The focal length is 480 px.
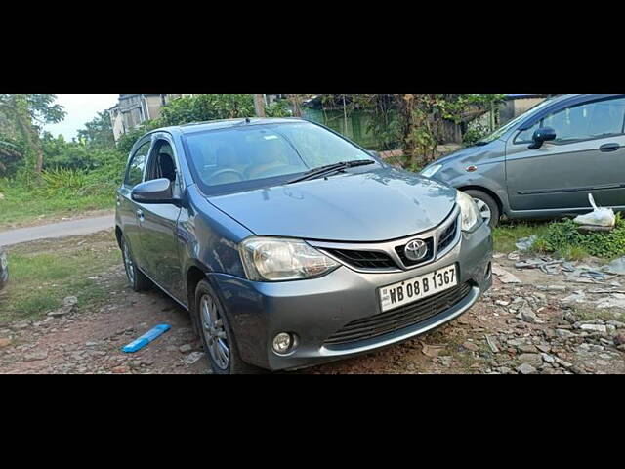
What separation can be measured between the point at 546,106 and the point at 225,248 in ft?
14.7

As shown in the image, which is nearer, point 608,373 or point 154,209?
point 608,373

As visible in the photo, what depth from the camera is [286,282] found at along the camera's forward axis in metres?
2.39

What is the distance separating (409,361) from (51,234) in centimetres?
944

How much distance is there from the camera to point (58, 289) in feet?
18.7

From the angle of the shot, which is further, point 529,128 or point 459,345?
point 529,128

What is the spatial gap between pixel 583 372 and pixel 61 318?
447 centimetres

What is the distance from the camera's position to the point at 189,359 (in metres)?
3.45

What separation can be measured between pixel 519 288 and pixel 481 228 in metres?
1.23

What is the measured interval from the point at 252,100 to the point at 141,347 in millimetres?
13076

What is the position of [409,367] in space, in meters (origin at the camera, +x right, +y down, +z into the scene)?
(0.60, 0.82, 2.95)

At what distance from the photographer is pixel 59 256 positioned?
7.69 meters

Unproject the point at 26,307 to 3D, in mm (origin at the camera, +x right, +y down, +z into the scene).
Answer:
(-3021, 769, 5082)

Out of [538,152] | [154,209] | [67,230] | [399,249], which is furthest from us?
[67,230]

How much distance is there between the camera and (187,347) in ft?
11.9

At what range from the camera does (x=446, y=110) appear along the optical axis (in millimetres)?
9367

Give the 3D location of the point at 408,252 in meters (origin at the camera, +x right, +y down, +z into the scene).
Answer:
(0.50, 0.09, 2.50)

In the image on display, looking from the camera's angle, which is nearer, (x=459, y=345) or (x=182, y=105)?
(x=459, y=345)

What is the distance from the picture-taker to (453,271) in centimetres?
271

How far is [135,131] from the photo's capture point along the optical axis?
1891 centimetres

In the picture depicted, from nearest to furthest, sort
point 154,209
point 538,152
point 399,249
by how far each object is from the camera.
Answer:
point 399,249 → point 154,209 → point 538,152

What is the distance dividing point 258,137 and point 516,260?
9.08 feet

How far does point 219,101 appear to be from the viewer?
15570 millimetres
